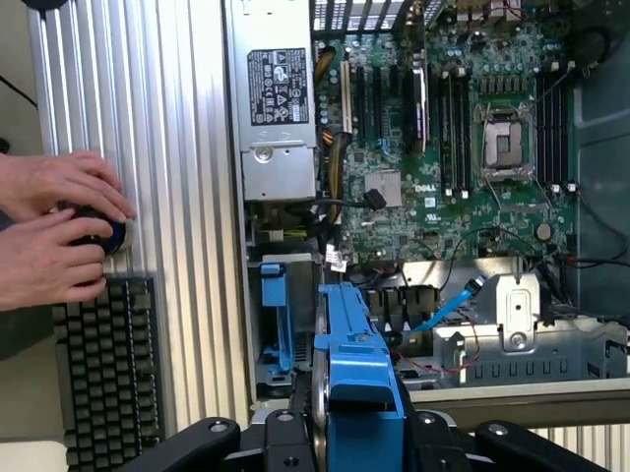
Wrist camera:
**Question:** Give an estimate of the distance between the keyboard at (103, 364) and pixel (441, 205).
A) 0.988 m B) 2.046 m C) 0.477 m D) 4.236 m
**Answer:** C) 0.477 m

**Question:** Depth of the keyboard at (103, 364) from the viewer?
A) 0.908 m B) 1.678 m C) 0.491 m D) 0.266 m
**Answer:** C) 0.491 m

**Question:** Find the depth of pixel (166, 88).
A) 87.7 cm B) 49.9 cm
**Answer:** B) 49.9 cm

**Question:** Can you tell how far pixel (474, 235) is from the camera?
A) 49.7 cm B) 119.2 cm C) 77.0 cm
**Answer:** A) 49.7 cm

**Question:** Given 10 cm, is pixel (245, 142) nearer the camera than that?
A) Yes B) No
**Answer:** B) No

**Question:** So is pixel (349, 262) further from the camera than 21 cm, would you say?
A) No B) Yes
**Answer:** B) Yes

